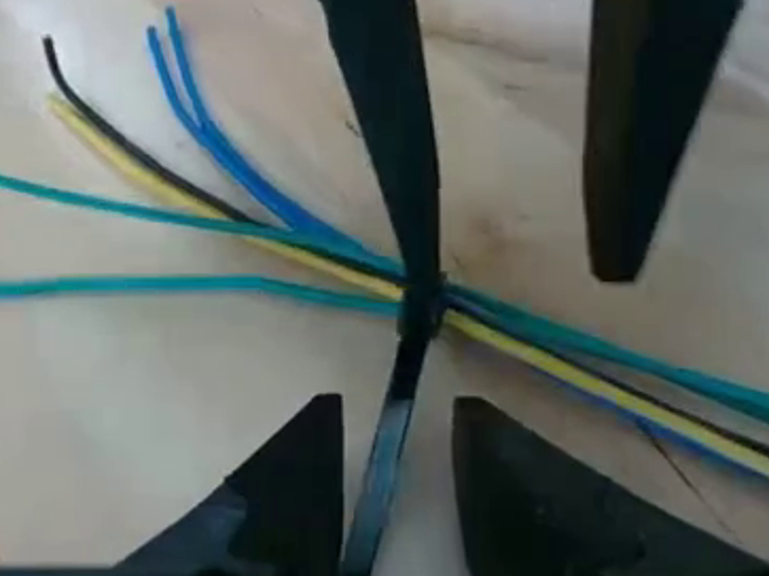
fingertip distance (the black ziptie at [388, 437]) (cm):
1.2
